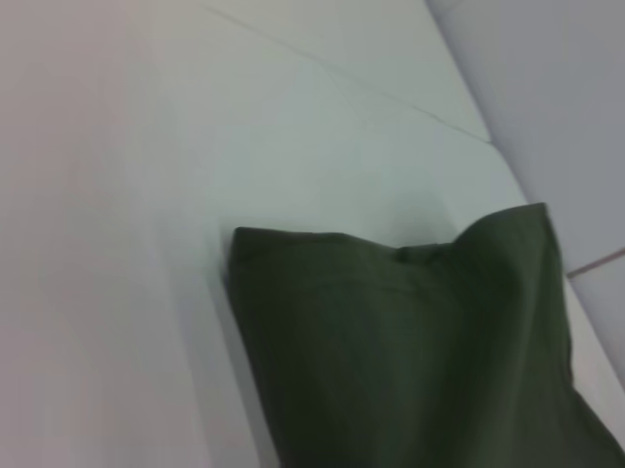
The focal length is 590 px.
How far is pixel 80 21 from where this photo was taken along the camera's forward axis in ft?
0.886

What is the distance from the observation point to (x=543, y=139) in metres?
0.720

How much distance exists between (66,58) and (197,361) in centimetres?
13.9

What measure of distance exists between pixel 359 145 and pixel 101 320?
27.3 centimetres

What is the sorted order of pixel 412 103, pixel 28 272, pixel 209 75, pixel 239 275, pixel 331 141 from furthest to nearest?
pixel 412 103 > pixel 331 141 > pixel 209 75 > pixel 239 275 > pixel 28 272

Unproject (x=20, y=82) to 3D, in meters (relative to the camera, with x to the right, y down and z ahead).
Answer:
(-0.108, -0.059, 0.227)

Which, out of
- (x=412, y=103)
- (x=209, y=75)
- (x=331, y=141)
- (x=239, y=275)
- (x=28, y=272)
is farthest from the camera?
(x=412, y=103)

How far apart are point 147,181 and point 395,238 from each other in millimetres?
203

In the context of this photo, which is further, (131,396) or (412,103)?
(412,103)

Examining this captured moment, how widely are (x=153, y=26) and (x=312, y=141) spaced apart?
120 mm

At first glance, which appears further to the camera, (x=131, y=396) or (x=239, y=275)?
(x=239, y=275)

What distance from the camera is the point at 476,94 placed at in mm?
774

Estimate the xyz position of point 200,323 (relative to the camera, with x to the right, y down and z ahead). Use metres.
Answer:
(-0.042, 0.034, 0.236)

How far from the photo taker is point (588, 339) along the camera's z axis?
2.091ft

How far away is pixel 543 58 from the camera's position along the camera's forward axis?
723 mm

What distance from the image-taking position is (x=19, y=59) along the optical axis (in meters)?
0.232

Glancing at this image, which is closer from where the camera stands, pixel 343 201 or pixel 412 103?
pixel 343 201

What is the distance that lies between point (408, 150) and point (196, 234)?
0.292m

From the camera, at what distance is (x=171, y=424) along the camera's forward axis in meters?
0.206

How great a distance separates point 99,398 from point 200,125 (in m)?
0.154

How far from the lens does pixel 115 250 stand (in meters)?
0.223

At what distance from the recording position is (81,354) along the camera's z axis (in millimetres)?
193

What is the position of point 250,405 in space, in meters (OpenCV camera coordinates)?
(-0.022, 0.067, 0.236)
